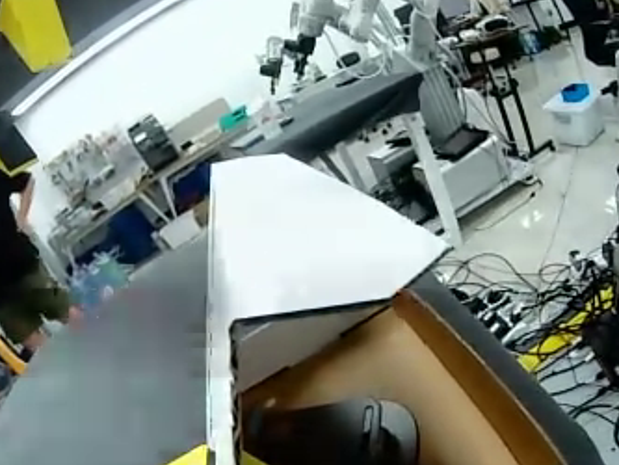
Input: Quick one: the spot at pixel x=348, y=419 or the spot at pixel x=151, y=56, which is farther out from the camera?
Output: spot at pixel x=151, y=56
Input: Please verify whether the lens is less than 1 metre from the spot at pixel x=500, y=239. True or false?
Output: false
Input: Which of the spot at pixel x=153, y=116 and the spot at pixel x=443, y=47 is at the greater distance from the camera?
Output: spot at pixel x=153, y=116
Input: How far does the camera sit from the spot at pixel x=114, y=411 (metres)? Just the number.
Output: 0.32
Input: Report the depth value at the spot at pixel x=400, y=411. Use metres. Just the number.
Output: 0.19
